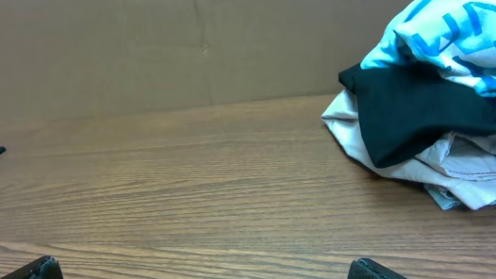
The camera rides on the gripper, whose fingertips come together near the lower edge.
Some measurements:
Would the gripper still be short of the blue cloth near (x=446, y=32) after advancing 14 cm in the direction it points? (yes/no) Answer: Yes.
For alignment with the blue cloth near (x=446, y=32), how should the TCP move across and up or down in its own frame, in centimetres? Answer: right 22.3; up 6.4
